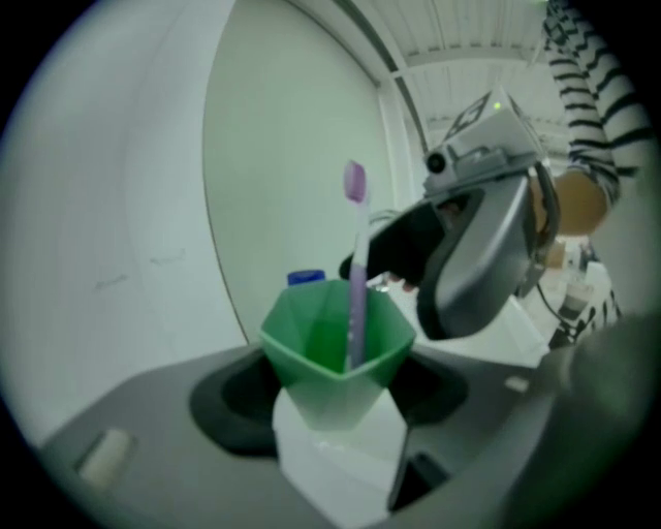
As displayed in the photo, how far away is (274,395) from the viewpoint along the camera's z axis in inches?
2.51

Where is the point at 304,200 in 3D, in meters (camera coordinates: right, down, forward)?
(-0.092, -0.212, 0.494)

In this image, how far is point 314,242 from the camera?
21.39 inches

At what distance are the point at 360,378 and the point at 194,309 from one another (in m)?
0.209

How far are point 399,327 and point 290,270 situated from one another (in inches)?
16.76

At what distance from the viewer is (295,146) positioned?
17.50 inches

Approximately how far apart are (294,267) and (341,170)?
19.98 inches

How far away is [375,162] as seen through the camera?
3.330ft

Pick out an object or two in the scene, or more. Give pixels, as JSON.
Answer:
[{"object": "purple toothbrush", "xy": [355, 258]}, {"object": "green-and-white cup", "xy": [336, 355]}]

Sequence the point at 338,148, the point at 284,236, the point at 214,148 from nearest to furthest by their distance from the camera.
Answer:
the point at 214,148 → the point at 284,236 → the point at 338,148

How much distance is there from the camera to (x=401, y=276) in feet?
0.441

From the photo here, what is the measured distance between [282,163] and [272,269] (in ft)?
1.042

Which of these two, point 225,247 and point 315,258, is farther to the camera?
point 315,258

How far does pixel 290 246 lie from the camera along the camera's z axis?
460 mm

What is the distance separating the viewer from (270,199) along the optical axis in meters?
0.393

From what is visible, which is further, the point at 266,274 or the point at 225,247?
the point at 266,274

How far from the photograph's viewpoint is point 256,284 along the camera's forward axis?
0.377m

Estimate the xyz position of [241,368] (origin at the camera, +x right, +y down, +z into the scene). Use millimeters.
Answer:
(-34, 39, 47)
